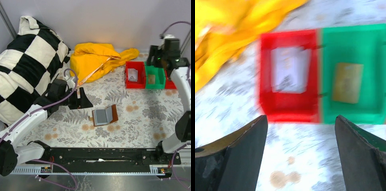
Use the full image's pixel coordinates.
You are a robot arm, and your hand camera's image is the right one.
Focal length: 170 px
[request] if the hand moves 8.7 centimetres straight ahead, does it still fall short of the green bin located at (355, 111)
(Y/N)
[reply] Y
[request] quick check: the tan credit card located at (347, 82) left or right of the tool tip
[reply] Pretty sure it's right.
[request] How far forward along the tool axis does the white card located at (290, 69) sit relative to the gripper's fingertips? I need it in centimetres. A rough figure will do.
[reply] 22 centimetres more.
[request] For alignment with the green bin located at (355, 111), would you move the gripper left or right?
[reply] Confirmed: right.
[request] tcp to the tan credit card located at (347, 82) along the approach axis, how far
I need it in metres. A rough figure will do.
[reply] That'd be 0.18 metres.
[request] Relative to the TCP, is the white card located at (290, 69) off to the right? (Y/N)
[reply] N
